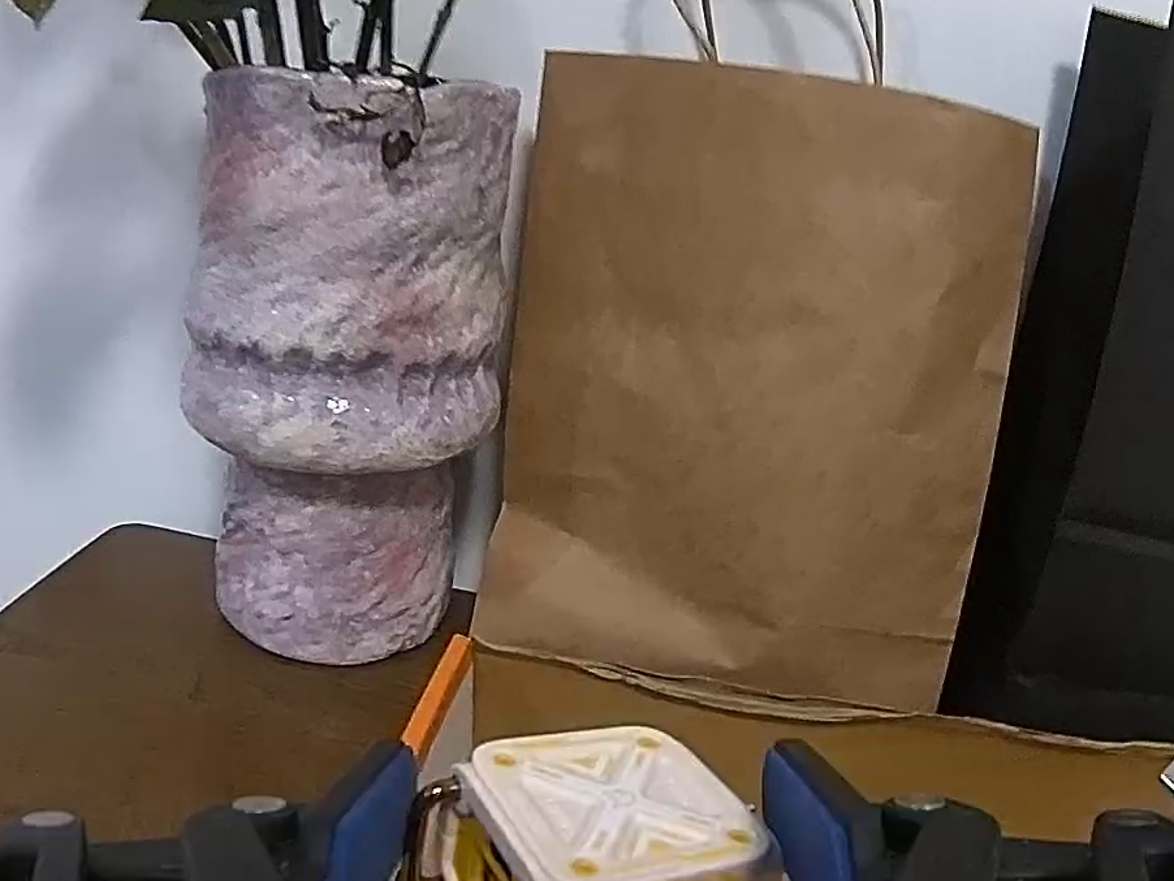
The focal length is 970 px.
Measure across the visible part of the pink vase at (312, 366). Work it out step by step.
True size ≈ 12.3 cm
Endpoints: (190, 357), (497, 380)
Apparent size = √((497 − 190)² + (380 − 357)²) = 308 px
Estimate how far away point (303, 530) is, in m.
0.376
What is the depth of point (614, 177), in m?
0.372
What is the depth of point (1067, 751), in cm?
30.0
